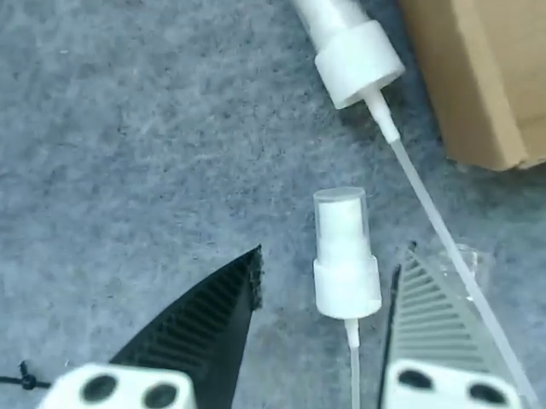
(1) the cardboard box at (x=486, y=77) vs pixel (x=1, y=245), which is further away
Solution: pixel (x=1, y=245)
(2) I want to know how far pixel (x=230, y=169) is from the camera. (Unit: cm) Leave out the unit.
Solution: 14.0
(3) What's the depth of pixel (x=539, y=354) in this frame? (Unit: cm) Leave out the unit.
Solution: 14.4
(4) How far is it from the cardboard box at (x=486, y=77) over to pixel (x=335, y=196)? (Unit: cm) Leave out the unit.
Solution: 5.5
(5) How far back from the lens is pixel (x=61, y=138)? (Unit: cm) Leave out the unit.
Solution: 14.4
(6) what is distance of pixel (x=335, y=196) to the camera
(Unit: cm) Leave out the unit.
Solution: 12.7
